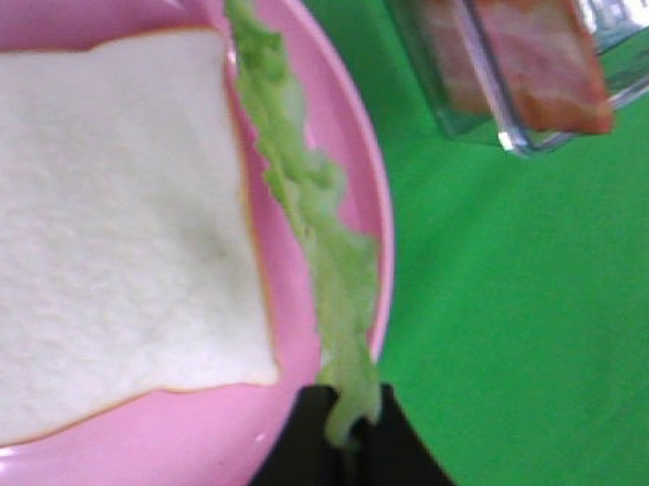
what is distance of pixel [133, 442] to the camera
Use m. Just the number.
0.226
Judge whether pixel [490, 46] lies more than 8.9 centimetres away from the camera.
Yes
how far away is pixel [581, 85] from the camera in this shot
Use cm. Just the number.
18.5
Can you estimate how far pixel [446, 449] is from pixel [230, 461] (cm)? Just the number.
9.0
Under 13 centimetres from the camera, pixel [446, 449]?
No
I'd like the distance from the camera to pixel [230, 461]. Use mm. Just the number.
233
